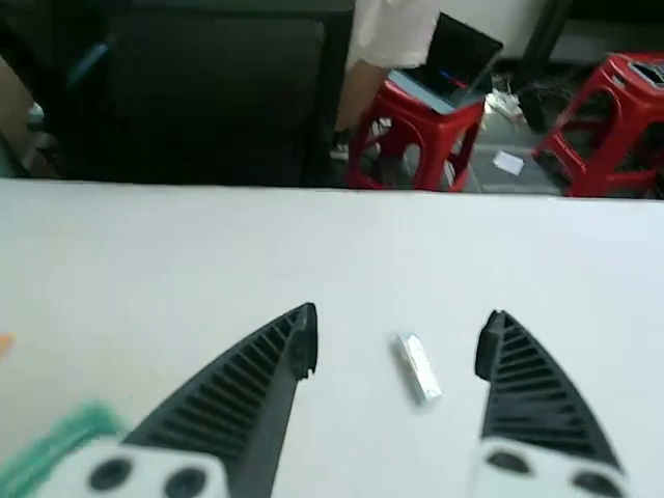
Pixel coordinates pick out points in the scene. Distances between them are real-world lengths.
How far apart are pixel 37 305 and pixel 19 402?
84mm

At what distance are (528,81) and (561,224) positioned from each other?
65.86 inches

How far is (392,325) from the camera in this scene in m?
0.417

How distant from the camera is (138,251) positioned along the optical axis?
1.425ft

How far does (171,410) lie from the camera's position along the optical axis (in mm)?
90

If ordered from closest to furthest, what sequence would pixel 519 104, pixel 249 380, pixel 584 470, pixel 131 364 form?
pixel 584 470, pixel 249 380, pixel 131 364, pixel 519 104

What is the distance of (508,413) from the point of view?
8.9 centimetres

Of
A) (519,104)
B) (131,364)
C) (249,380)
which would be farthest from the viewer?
(519,104)

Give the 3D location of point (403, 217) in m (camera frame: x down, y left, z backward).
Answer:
(-0.035, -0.065, -0.505)

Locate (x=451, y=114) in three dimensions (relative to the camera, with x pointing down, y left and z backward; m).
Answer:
(-0.333, -0.269, -1.158)

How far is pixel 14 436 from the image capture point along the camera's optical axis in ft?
1.048

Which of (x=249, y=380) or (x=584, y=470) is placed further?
(x=249, y=380)

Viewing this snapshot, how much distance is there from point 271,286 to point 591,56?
2016mm

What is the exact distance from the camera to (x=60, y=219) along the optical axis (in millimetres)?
448

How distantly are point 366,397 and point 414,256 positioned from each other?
0.157 m

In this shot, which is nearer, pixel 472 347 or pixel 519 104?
pixel 472 347

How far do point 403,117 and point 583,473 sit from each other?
1154 mm

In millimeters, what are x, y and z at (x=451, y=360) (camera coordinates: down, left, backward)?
(96, -93, -403)

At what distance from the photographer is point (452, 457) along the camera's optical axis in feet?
1.155

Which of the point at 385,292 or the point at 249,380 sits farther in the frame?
the point at 385,292

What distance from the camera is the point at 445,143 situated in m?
1.195

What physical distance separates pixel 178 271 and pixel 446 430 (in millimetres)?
266

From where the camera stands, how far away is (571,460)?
0.251ft
